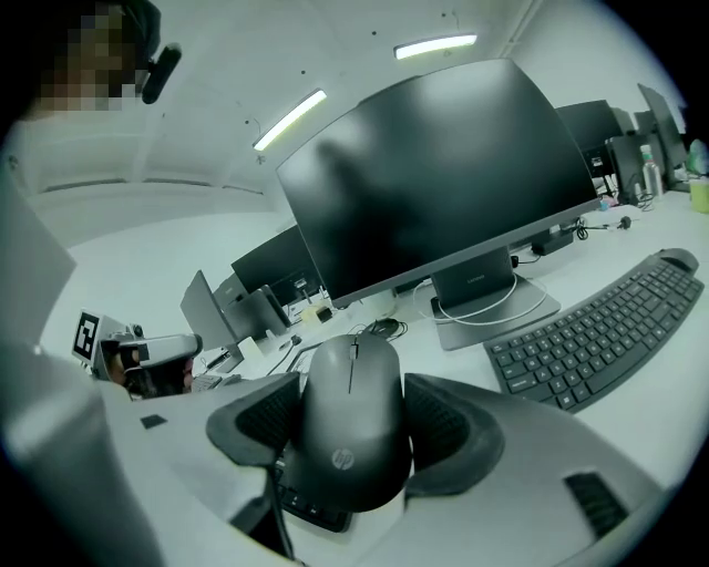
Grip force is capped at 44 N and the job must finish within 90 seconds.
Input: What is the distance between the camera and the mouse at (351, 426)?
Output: 3 inches.
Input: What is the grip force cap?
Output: The grip force is capped at 44 N.
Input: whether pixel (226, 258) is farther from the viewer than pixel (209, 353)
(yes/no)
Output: Yes.
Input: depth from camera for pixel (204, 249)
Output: 72 inches.
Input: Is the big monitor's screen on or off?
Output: Off
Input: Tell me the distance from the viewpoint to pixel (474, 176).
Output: 7 inches.
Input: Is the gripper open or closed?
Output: Closed around an object
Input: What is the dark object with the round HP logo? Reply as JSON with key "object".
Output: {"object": "computer mouse"}
